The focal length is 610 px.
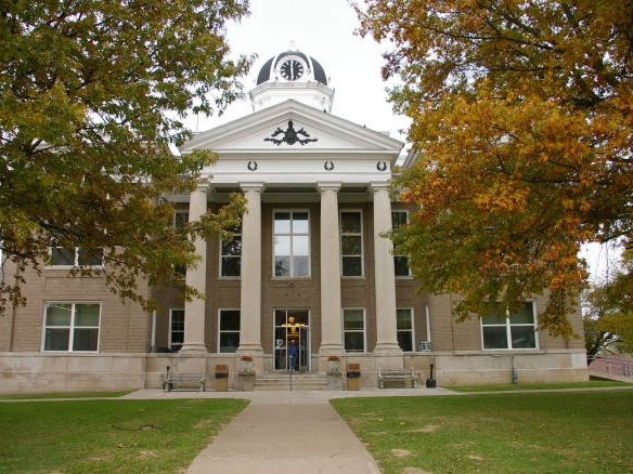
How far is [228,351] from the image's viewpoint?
29.6 m

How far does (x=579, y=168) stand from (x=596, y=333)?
37.3 m

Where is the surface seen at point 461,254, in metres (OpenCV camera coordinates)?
(3.11, 0.38, 13.26)

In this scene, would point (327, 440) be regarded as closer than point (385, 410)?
Yes

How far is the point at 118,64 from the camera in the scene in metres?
11.5

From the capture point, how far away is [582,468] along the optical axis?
26.4 ft

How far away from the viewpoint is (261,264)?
1180 inches

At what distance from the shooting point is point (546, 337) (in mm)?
28266

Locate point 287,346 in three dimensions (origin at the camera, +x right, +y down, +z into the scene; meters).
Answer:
(-1.37, 5.23, 29.18)

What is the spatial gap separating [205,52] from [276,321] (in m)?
19.3

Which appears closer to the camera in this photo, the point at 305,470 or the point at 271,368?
the point at 305,470

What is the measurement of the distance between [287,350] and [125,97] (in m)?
19.5

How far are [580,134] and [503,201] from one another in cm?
164

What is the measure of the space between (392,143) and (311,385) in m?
11.4

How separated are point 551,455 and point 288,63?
3653 cm

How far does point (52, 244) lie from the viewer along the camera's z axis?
14.4 metres

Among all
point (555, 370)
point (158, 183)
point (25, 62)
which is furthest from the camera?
point (555, 370)

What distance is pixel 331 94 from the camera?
41521 mm

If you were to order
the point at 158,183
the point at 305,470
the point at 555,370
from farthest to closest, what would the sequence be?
the point at 555,370 → the point at 158,183 → the point at 305,470

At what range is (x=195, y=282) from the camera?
87.0 feet

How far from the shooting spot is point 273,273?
3002 centimetres

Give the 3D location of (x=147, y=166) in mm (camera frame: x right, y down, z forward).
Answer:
(-3300, -1390, 11980)

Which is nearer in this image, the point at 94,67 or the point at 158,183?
the point at 94,67
